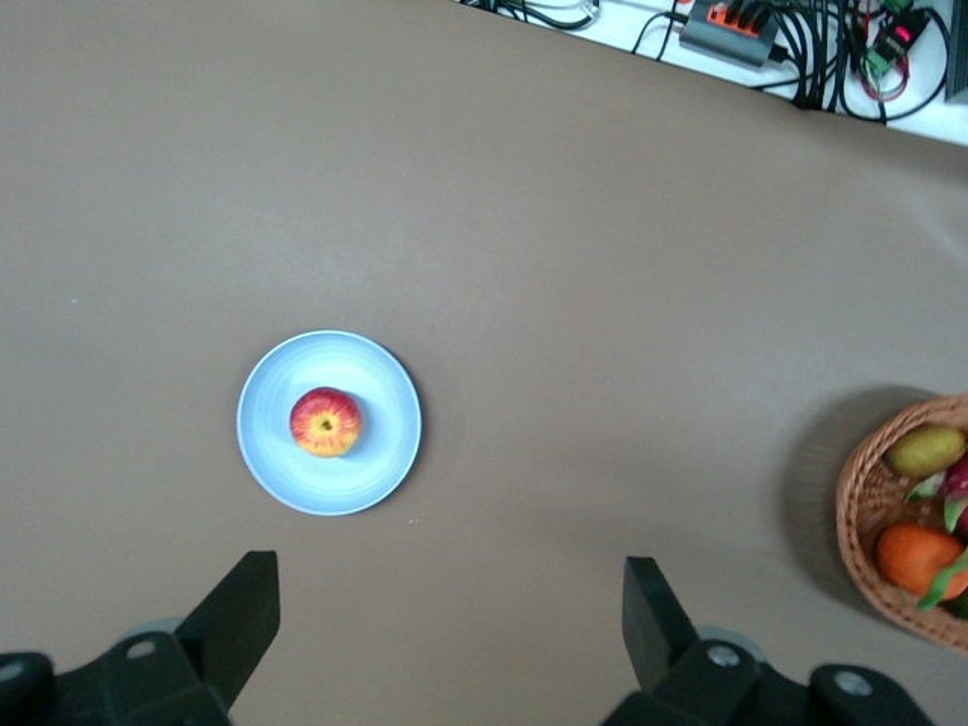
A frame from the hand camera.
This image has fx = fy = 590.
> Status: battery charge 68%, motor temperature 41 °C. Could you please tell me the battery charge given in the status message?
The battery charge is 68%.
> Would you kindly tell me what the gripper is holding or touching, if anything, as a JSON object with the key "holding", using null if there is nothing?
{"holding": null}
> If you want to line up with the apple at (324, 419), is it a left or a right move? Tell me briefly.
Left.
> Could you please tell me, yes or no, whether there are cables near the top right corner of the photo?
Yes, there are several cables near the top right corner.
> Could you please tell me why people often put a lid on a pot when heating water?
A lid keeps heat and steam in, so the water boils faster.
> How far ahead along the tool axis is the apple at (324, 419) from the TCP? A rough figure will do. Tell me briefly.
41 centimeters or so.
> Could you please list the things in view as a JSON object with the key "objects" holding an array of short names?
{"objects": ["apple", "light blue plate", "wicker basket", "orange fruit with green leaves", "oval green fruit", "pinkish-purple item with green tips", "black gripper fingers", "cables", "grey box with orange connectors", "small electronic device with a red light"]}
